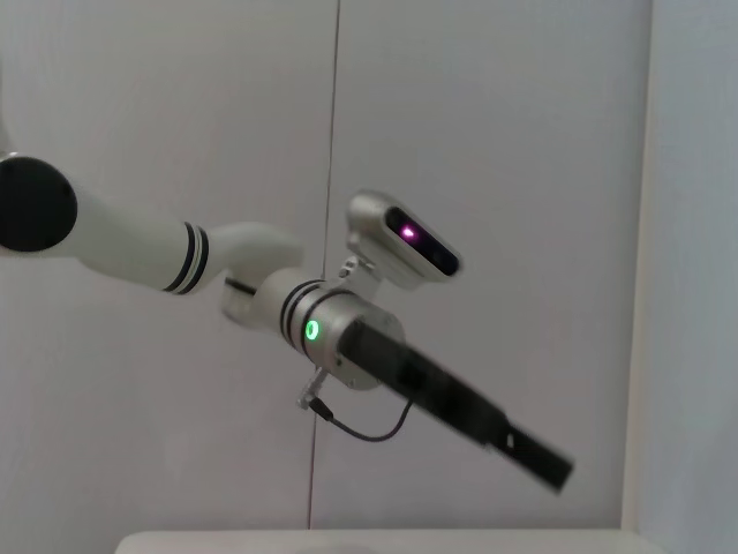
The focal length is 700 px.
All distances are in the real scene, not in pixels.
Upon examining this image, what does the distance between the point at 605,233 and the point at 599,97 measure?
0.154m

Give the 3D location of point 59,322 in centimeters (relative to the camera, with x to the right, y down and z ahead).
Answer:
(-31.3, 4.3, 69.5)

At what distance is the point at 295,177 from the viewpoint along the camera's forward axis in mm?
728

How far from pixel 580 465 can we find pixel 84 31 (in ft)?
2.291

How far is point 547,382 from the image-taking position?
0.793m

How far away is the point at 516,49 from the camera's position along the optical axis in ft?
2.530

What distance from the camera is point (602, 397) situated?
2.653 feet

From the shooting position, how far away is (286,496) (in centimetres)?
73.8

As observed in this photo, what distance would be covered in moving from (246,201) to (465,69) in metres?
0.276

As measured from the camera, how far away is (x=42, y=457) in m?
0.699

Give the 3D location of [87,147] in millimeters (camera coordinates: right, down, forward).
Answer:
(-284, -129, 692)

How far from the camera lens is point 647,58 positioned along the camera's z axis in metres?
0.808

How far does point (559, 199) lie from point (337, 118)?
0.874 ft

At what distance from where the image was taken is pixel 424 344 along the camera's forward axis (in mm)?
762

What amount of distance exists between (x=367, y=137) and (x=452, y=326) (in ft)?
0.735

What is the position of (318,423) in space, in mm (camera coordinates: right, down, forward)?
(-61, 153, 741)

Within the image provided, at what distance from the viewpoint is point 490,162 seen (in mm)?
771

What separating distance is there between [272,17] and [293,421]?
16.47 inches
